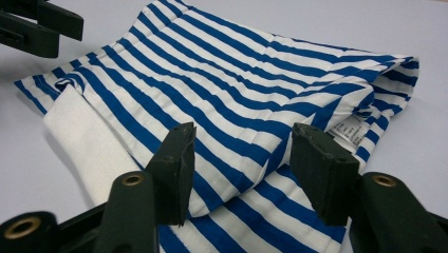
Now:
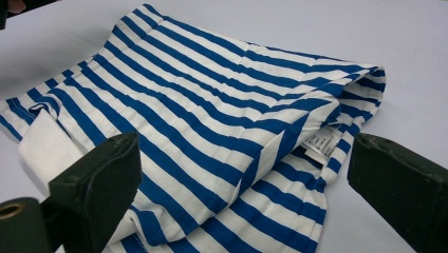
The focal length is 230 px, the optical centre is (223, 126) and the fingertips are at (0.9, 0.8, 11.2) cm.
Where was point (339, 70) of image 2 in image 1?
[371, 59]
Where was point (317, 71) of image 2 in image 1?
[346, 61]
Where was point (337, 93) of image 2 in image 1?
[371, 79]
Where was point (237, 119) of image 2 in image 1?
[263, 104]
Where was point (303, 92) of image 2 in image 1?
[332, 80]
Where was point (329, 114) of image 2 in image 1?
[362, 99]
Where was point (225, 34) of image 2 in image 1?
[250, 25]
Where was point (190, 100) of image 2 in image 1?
[215, 84]
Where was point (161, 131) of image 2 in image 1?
[185, 111]
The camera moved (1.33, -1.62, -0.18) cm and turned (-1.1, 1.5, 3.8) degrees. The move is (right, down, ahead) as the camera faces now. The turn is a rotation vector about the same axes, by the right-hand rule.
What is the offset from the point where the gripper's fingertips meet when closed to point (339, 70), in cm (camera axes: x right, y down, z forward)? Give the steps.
In image 1: (371, 59)
Lens distortion: small
Corrected for the turn = (371, 59) rotated by (1.1, -1.5, -3.8) degrees = (359, 46)
Disparity in y = 46 - 70 = -24 px
Pixels from centre = 46 - 126 = -80 px
Depth = (focal length * move down - pixels from centre * move ahead) / disparity = (230 * (-1.62) - (-80) * (-0.18)) / (-24) = (-372.6 - 14.4) / (-24) = -387 / (-24) = 16.1 cm
Right of the camera = (x - centre x) * depth / focal length = (339 - 223) * 16.1 / 230 = 8.1 cm
Down from the camera = (y - centre y) * depth / focal length = (70 - 126) * 16.1 / 230 = -3.9 cm
Offset = (right, down, depth) - fingertips = (8.1, -3.9, 16.1) - (0.9, 0.8, 11.2) = (7.2, -4.7, 4.9) cm
Would closing now pinch that exact spot? no
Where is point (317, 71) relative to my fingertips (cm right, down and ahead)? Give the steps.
In image 1: (346, 61)
Lens distortion: small
Corrected for the turn = (346, 61) rotated by (1.1, -1.5, -3.8) degrees = (334, 49)
Disparity in y = 49 - 71 = -22 px
Pixels from centre = 49 - 126 = -77 px
Depth = (focal length * move down - pixels from centre * move ahead) / disparity = (230 * (-1.62) - (-77) * (-0.18)) / (-22) = (-372.6 - 13.86) / (-22) = -386.46 / (-22) = 17.6 cm
Right of the camera = (x - centre x) * depth / focal length = (317 - 223) * 17.6 / 230 = 7.2 cm
Down from the camera = (y - centre y) * depth / focal length = (71 - 126) * 17.6 / 230 = -4.2 cm
Offset = (right, down, depth) - fingertips = (7.2, -4.2, 17.6) - (0.9, 0.8, 11.2) = (6.3, -5.0, 6.4) cm
Would closing now pinch that exact spot? no
